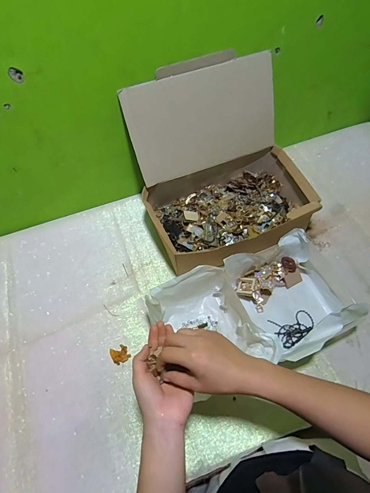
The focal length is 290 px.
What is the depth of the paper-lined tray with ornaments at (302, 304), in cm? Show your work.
Edges: (237, 254), (306, 357)
Actual size ≈ 23.8 cm
Apparent size = √((306 - 237)² + (357 - 254)²) = 124 px
Distance from the camera = focal length · actual size / apparent size = 290 · 23.8 / 124 = 55.7 cm
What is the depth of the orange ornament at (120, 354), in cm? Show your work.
Edges: (111, 358), (128, 350)
Actual size ≈ 3.6 cm
Apparent size = √((128 - 111)² + (358 - 350)²) = 19 px
Distance from the camera = focal length · actual size / apparent size = 290 · 3.6 / 19 = 54.9 cm
